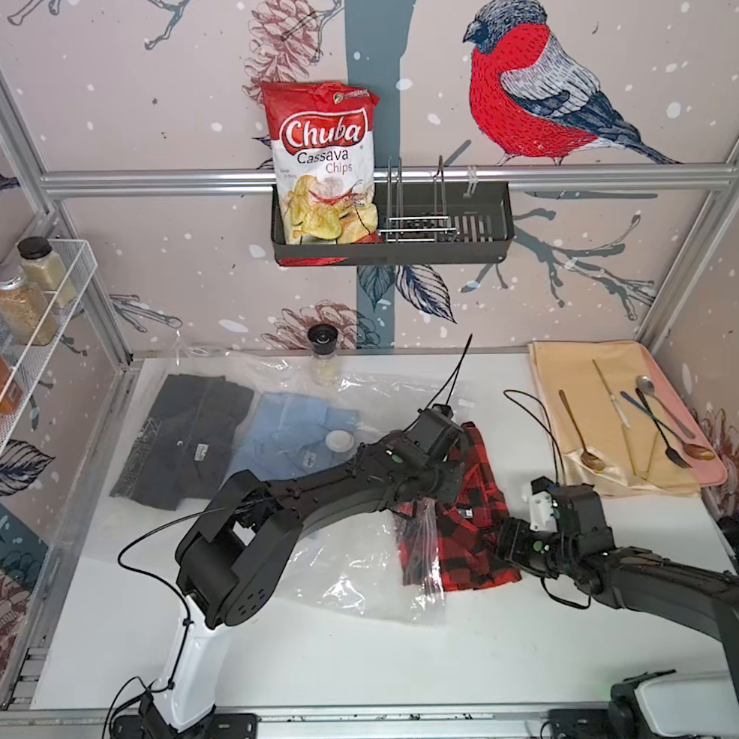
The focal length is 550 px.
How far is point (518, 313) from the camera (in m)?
1.233
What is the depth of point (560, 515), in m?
0.756
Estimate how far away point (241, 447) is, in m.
1.045
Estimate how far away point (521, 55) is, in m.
0.845
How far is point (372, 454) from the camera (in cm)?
70.2
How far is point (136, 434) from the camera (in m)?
1.085
